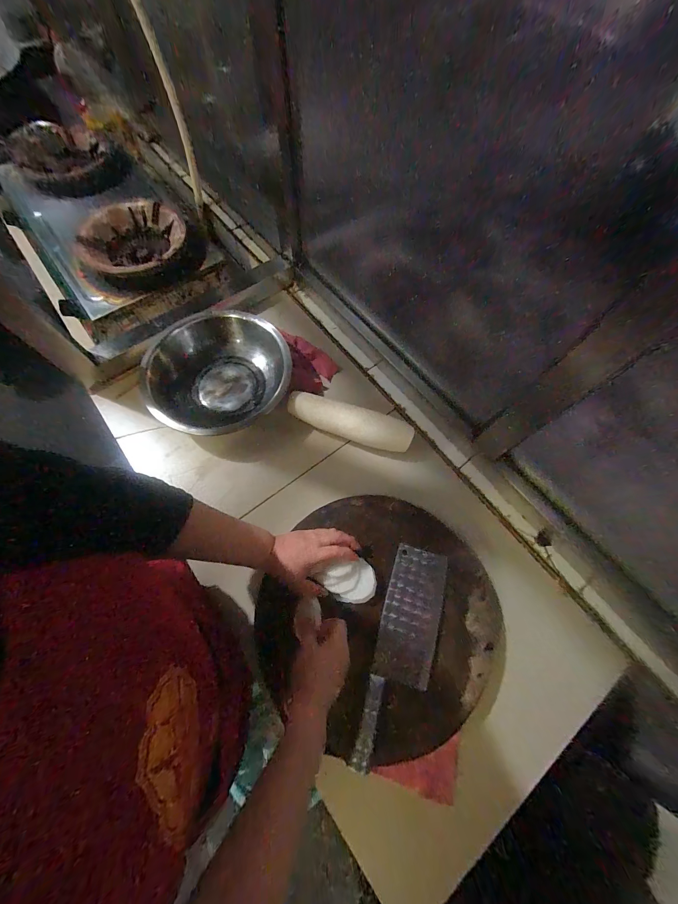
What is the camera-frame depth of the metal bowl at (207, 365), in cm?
63.9
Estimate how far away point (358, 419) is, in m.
0.59
